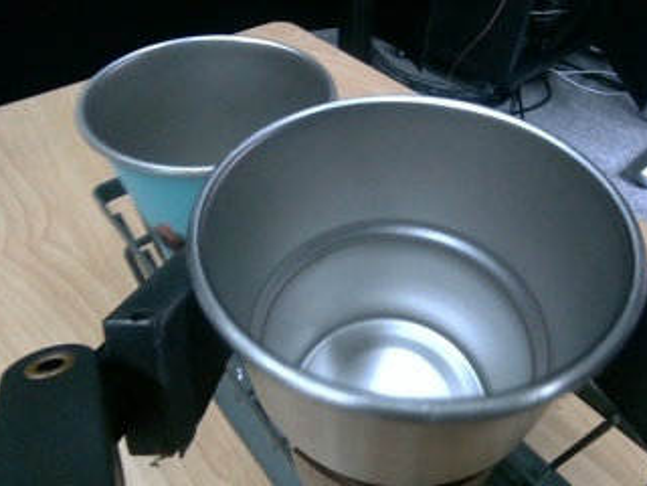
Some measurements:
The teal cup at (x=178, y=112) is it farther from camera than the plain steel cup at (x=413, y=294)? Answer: Yes.
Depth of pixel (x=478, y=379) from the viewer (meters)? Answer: It's about 0.116 meters away.
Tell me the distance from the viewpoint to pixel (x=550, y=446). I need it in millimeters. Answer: Roughly 221 millimeters from the viewpoint.
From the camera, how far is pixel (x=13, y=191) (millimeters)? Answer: 358 millimeters, roughly.
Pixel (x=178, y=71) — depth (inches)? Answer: It's about 7.1 inches away.
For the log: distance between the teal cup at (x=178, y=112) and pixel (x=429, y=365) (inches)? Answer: Somewhere around 5.7 inches.
